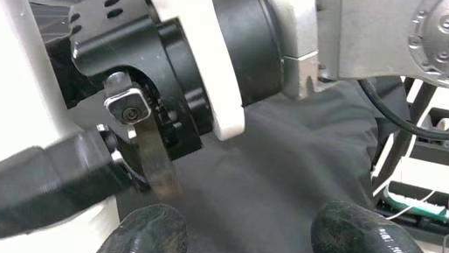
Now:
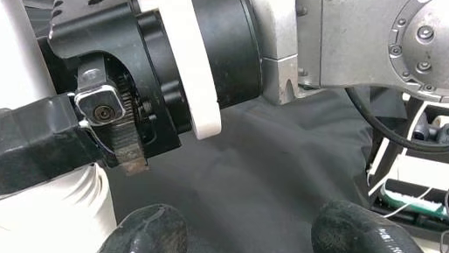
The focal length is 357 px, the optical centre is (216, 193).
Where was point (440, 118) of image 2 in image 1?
[445, 121]
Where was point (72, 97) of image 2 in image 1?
moved
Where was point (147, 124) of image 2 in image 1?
moved
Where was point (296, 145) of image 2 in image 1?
[301, 145]
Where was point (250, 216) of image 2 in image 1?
[254, 215]
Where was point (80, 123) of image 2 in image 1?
moved
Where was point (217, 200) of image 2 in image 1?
[221, 198]
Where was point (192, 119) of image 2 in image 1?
moved
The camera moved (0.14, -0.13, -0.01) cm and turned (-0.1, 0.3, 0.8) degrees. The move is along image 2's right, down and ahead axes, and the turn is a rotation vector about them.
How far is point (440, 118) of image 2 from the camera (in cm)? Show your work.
Match in image 1: (445, 121)
Lens distortion: small
Corrected for the turn = (445, 121) rotated by (0.1, -0.3, -0.8) degrees = (441, 117)
Parallax in x = 441 - 440 = 1 px, too small to triangulate
Depth by eye ~ 79.6 cm
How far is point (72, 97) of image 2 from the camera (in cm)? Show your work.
Match in image 1: it moved, so can't triangulate
Depth by eye ~ 10.5 cm
